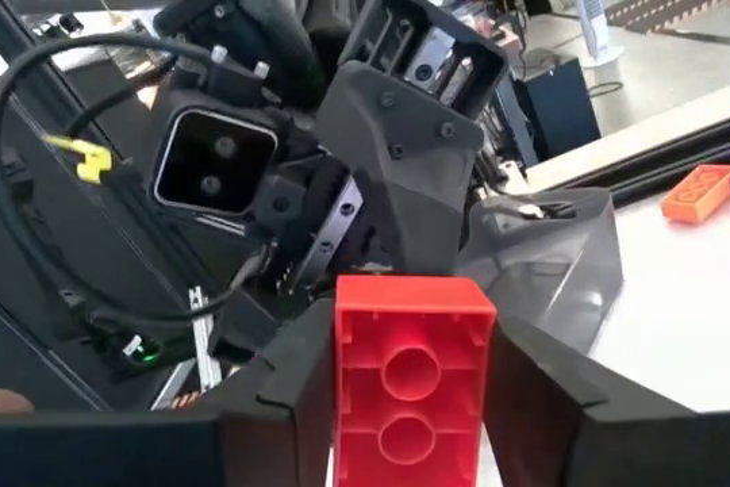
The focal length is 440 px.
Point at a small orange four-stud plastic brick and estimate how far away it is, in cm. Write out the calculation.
Position in the image: (703, 190)
Endpoints: (687, 177), (716, 209)
Apparent span = √((716 - 687)² + (209 - 177)²) = 43 px
Real span ≈ 4.0 cm
Distance = focal length × real span / apparent span = 440 × 4.0 / 43 = 40.9 cm
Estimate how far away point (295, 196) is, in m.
0.183
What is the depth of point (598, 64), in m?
3.159
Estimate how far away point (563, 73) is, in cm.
185.5
